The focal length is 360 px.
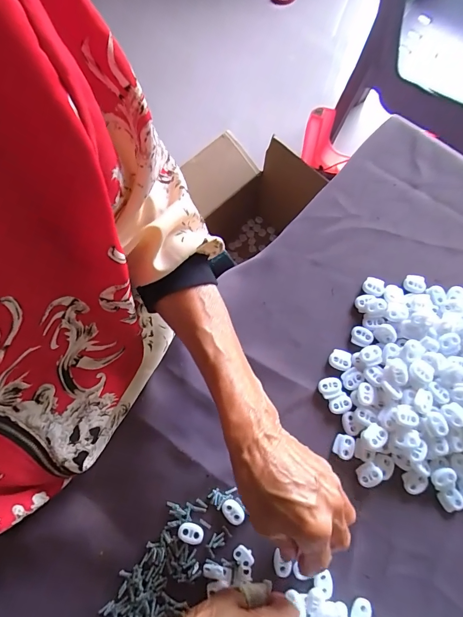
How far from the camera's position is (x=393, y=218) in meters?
0.398

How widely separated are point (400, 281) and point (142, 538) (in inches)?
14.09

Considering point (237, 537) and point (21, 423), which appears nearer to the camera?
point (21, 423)

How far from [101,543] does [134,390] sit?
0.138 m

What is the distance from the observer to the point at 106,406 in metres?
0.304

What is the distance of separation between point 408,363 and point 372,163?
9.25 inches

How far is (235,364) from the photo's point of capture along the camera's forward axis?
28.4 cm

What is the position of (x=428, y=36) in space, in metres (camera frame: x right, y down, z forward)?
(0.399, -0.549, 0.719)

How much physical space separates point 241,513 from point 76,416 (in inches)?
6.78

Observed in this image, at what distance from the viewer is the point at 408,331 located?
357 mm

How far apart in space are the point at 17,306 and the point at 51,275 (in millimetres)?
27

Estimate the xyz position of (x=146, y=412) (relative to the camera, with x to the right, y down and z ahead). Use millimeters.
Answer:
(-83, 102, 348)

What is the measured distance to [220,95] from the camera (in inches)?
63.78

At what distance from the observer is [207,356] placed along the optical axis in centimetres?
27.9

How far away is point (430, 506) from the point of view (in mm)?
326

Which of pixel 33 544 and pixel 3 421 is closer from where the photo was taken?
pixel 3 421

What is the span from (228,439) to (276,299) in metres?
0.164

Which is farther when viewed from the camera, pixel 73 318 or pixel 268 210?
pixel 268 210

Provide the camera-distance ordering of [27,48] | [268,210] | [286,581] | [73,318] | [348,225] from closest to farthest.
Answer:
[27,48]
[73,318]
[286,581]
[348,225]
[268,210]

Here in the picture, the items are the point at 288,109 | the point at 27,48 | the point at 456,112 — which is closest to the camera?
the point at 27,48

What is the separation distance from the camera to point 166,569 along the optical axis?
31.6 cm

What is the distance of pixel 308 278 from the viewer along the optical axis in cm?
38.3

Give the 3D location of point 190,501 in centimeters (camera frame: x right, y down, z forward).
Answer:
(-3.8, 18.0, 33.1)
